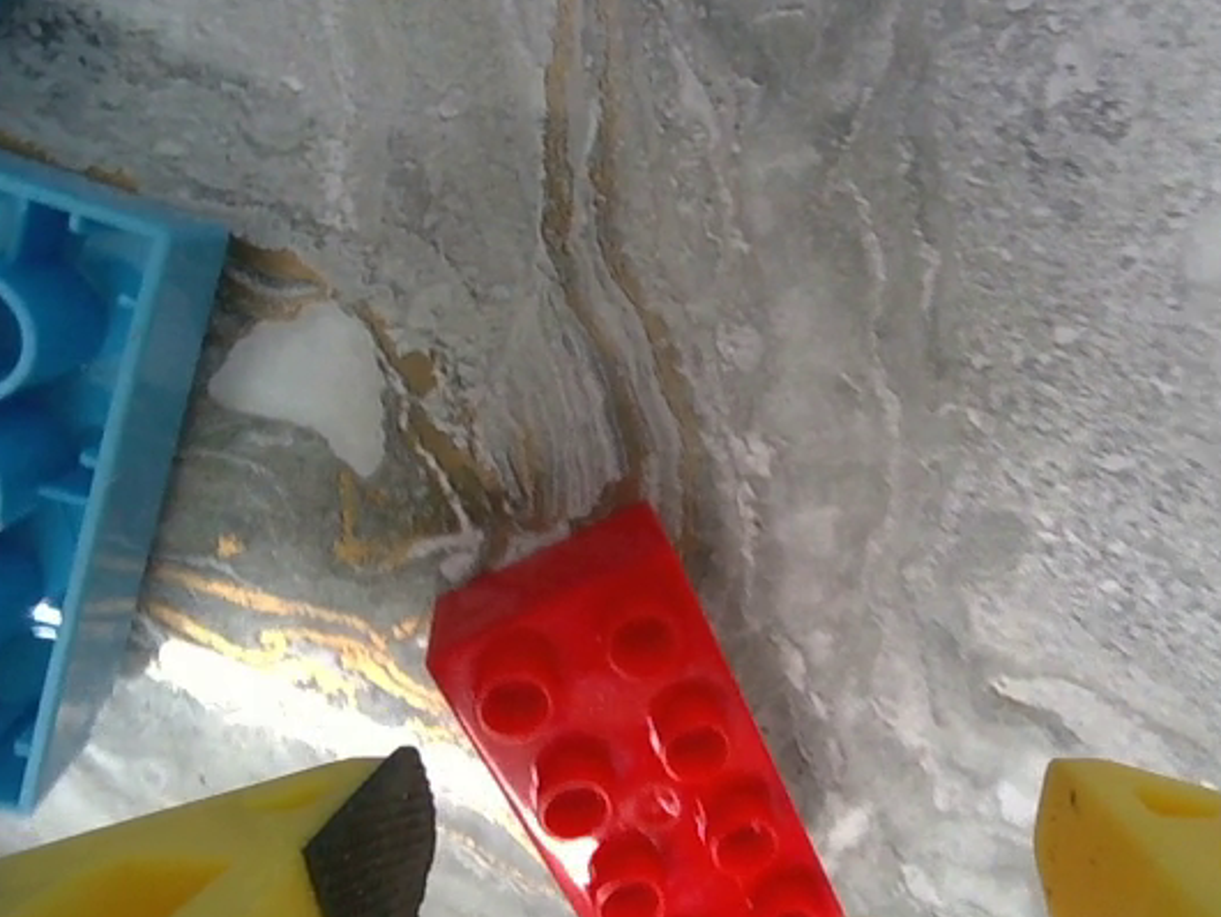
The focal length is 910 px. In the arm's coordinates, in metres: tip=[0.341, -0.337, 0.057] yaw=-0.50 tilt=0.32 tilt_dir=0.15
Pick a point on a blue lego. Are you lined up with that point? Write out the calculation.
Blue lego: at (90, 282)
Spot straight below the gripper: (688, 723)
Offset right in the image ≈ -0.059 m
Offset up in the image ≈ 0.053 m
Image right, in the arm's axes = (cos(yaw), sin(yaw)) = (cos(-0.50), sin(-0.50)) = (0.878, -0.479)
Image up, in the arm's axes = (-sin(yaw), cos(yaw)) = (0.479, 0.878)
Move = offset right · image right + offset up · image up = -0.059 · (0.878, -0.479) + 0.053 · (0.479, 0.878) = (-0.026, 0.075) m
New position = tip + move = (0.341, -0.337) + (-0.026, 0.075) = (0.315, -0.262) m
Length of the move = √((-0.026)² + 0.075²) = 0.079 m
Lined up (within 0.02 m)? 0.079 ≥ 0.02, so no
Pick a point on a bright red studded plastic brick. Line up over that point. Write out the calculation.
Bright red studded plastic brick: at (581, 673)
Spot straight below the gripper: (688, 723)
Offset right in the image ≈ -0.012 m
Offset up in the image ≈ 0.008 m
Image right, in the arm's axes = (cos(yaw), sin(yaw)) = (cos(-0.50), sin(-0.50)) = (0.878, -0.479)
Image up, in the arm's axes = (-sin(yaw), cos(yaw)) = (0.479, 0.878)
Move = offset right · image right + offset up · image up = -0.012 · (0.878, -0.479) + 0.008 · (0.479, 0.878) = (-0.007, 0.013) m
New position = tip + move = (0.341, -0.337) + (-0.007, 0.013) = (0.334, -0.324) m
Length of the move = √((-0.007)² + 0.013²) = 0.015 m
Lined up before moving (within 0.02 m)? 0.015 < 0.02, so yes
